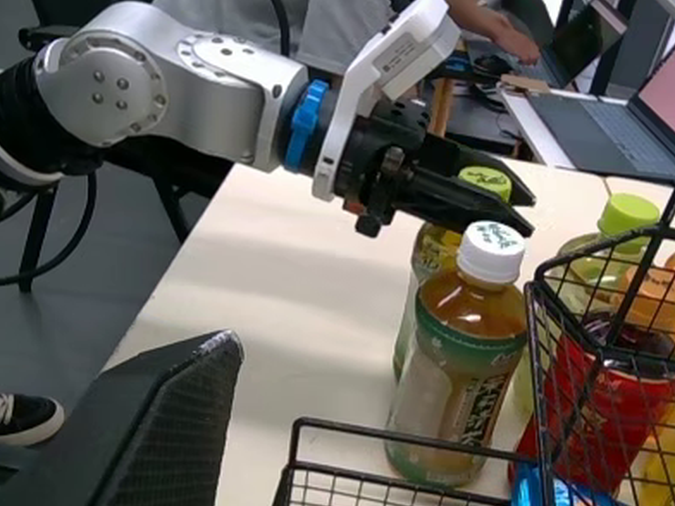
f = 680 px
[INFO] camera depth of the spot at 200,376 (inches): 3
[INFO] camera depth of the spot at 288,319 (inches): 19
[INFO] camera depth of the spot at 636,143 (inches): 45
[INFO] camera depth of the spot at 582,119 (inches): 47
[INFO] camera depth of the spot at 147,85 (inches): 13
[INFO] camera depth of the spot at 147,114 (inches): 14
